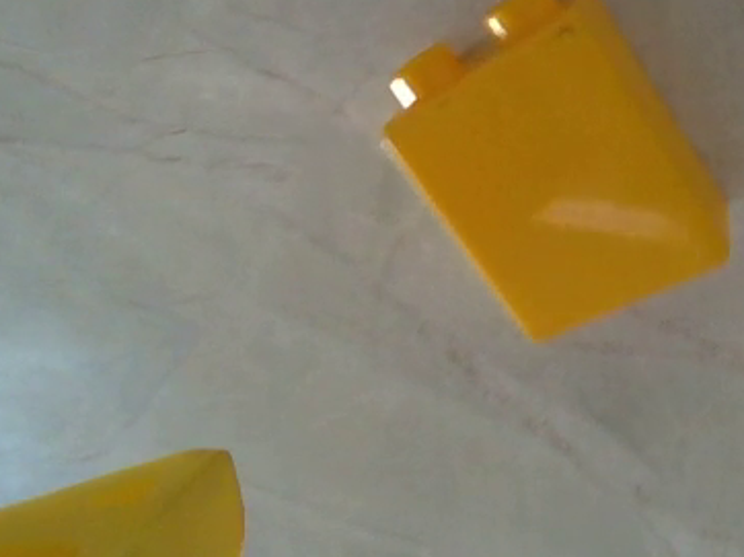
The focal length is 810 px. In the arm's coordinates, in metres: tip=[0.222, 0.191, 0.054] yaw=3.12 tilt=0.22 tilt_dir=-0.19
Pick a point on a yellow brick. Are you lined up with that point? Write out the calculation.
Yellow brick: pixel (551, 173)
Where the gripper would land: (541, 352)
Gap right in the picture ~ 0.001 m
Gap up in the picture ~ 0.029 m
Picture right, in the arm's axes = (cos(yaw), sin(yaw)) = (cos(3.12), sin(3.12)) = (-1.000, 0.022)
Picture up, in the arm's axes = (-sin(yaw), cos(yaw)) = (-0.022, -1.000)
Move = gap right * picture right + gap up * picture up = 0.001 * (-1.000, 0.022) + 0.029 * (-0.022, -1.000) = (-0.002, -0.029) m
New position = tip + move = (0.222, 0.191) + (-0.002, -0.029) = (0.220, 0.162) m
Length of the move = sqrt((-0.002)**2 + (-0.029)**2) = 0.029 m
Lined up (within 0.02 m)? 0.029 >= 0.02, so no
